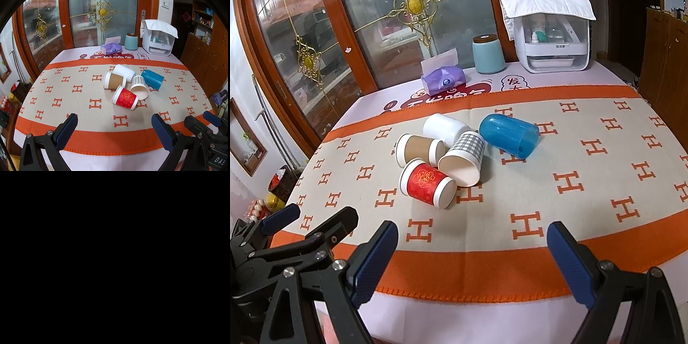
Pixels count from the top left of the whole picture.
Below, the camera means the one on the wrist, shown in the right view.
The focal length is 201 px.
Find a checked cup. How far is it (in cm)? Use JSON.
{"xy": [464, 158], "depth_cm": 31.4}
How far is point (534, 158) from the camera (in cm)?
37.1
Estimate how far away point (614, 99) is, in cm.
45.3
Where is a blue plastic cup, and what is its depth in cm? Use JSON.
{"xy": [509, 135], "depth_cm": 35.2}
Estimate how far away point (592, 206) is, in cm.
27.8
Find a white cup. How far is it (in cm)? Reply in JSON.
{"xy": [443, 129], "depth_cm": 40.7}
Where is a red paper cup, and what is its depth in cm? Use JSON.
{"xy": [428, 183], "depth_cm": 30.8}
